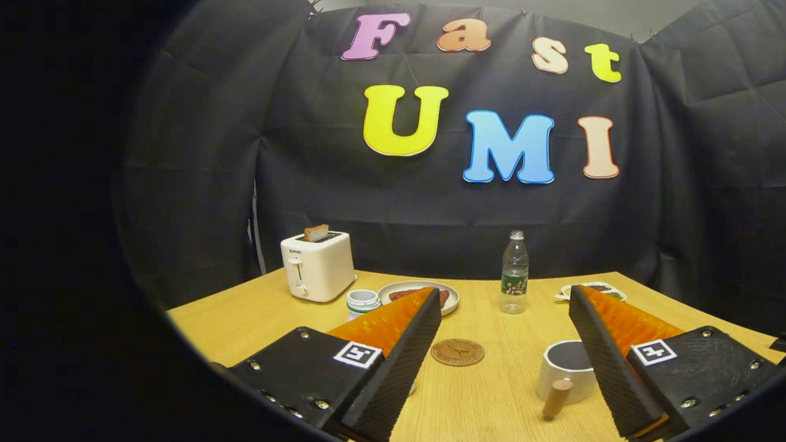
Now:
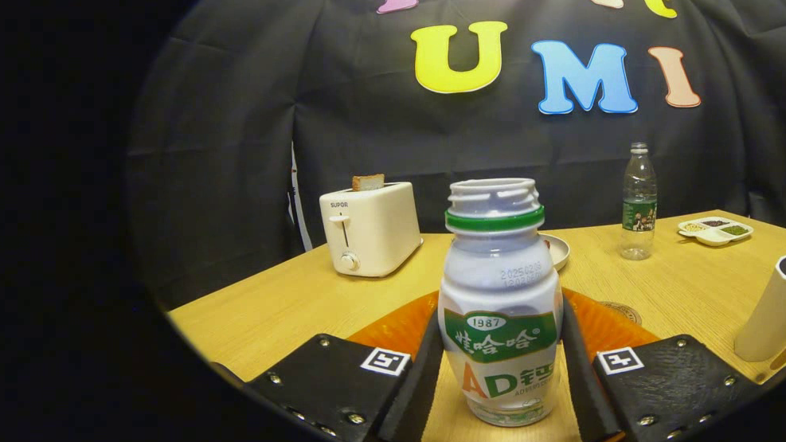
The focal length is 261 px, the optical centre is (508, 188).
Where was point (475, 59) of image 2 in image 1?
[415, 125]
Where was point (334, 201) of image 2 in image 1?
[292, 248]
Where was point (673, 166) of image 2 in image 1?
[579, 231]
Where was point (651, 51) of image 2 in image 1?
[581, 121]
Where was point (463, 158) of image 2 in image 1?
[395, 212]
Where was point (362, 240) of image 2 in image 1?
[311, 277]
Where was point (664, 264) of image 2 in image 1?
[529, 319]
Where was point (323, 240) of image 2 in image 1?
[279, 268]
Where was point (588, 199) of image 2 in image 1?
[495, 255]
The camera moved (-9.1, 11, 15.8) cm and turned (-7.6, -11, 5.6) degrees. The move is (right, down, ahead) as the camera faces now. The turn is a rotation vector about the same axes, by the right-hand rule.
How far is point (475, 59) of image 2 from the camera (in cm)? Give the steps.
Same point in image 1: (415, 125)
Lens distortion: too large to triangulate
Depth ≈ 73.0 cm
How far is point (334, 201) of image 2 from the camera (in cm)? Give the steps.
Same point in image 1: (292, 248)
Lens distortion: too large to triangulate
Depth ≈ 36.3 cm
